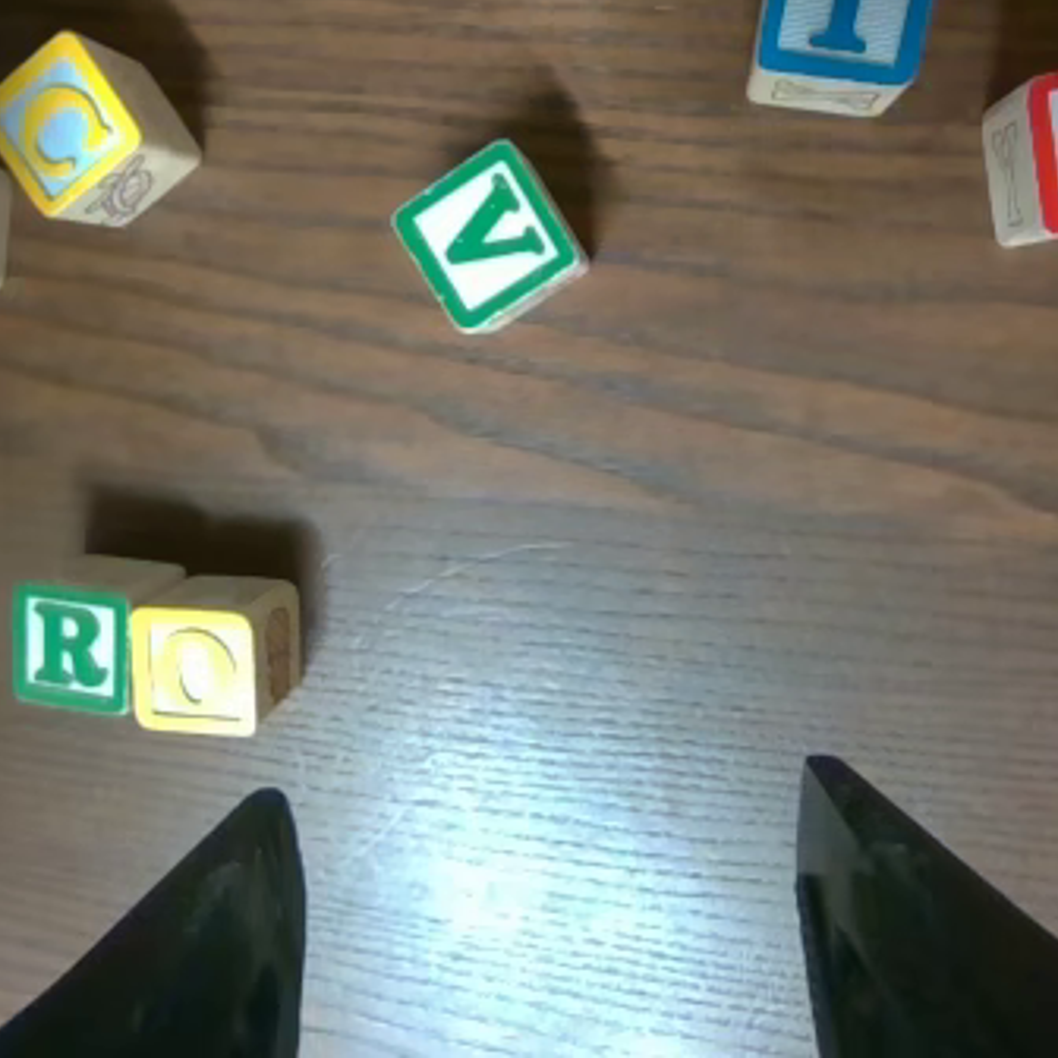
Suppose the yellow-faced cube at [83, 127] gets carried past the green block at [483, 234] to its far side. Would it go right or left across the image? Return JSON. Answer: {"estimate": "right"}
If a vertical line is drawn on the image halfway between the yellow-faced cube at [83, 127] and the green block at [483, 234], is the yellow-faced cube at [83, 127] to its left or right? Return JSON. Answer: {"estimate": "left"}
